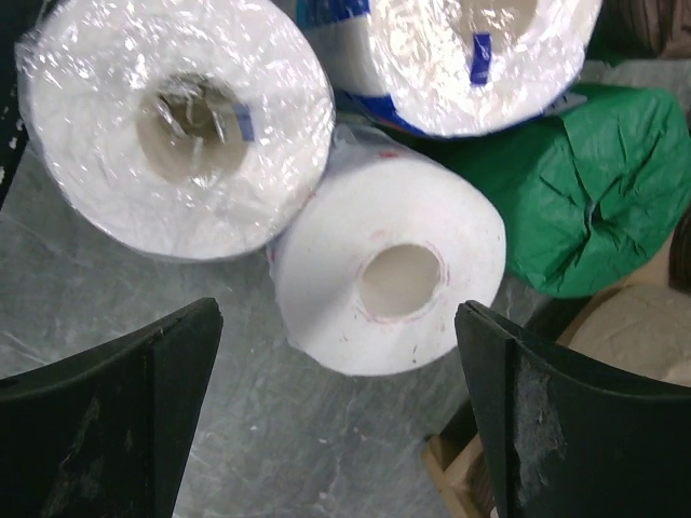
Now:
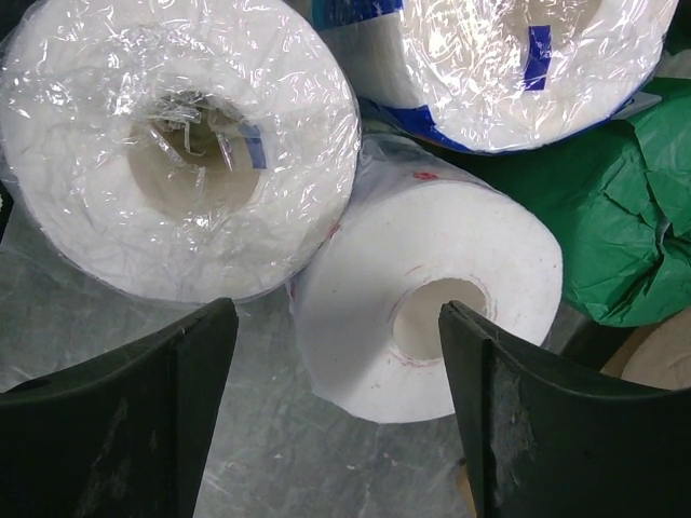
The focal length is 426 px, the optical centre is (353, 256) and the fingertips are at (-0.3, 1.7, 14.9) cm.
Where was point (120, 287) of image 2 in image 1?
[123, 240]
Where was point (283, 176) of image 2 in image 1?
[268, 148]
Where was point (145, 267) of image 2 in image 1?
[147, 221]
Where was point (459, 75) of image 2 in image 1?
[416, 69]
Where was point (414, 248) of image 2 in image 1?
[378, 216]
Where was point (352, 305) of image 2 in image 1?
[324, 263]
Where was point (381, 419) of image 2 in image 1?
[348, 370]
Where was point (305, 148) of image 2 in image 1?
[287, 125]
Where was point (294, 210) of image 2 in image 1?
[276, 178]
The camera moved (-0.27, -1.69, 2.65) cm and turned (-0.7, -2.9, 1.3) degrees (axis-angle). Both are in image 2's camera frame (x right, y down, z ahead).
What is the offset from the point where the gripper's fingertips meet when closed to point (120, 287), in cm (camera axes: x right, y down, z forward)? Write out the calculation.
Match in image 1: (123, 240)
Lens distortion: small
With the camera's turn undone = (123, 240) rotated by (0.7, 2.9, -1.3) degrees = (150, 240)
Parallax in y = 240 - 287 = -47 px
Pixels from centre = 240 - 256 = -16 px
Depth = (focal length * move down - pixels from centre * move ahead) / parallax = (426 * (-1.69) - (-16) * 2.65) / (-47) = (-719.94 - (-42.4)) / (-47) = -677.54 / (-47) = 14.4 cm
Right of the camera = (x - centre x) * depth / focal length = (120 - 353) * 14.4 / 426 = -7.9 cm
Down from the camera = (y - centre y) * depth / focal length = (287 - 256) * 14.4 / 426 = 1.0 cm
From the fingertips = (right, down, depth) - fingertips = (-7.9, 1.0, 14.4) - (-0.3, 1.7, 14.9) = (-7.6, -0.7, -0.5) cm
Between the fingers? no
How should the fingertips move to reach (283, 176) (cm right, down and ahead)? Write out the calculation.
Match in image 1: (268, 148)
Lens distortion: small
With the camera's turn undone = (268, 148) rotated by (0.7, 2.9, -1.3) degrees = (288, 145)
Parallax in y = 145 - 176 = -31 px
Pixels from centre = 145 - 256 = -111 px
Depth = (focal length * move down - pixels from centre * move ahead) / parallax = (426 * (-1.69) - (-111) * 2.65) / (-31) = (-719.94 - (-294.15)) / (-31) = -425.79 / (-31) = 13.7 cm
Right of the camera = (x - centre x) * depth / focal length = (283 - 353) * 13.7 / 426 = -2.3 cm
Down from the camera = (y - centre y) * depth / focal length = (176 - 256) * 13.7 / 426 = -2.6 cm
From the fingertips = (right, down, depth) - fingertips = (-2.3, -2.6, 13.7) - (-0.3, 1.7, 14.9) = (-2.0, -4.3, -1.2) cm
Between the fingers? no
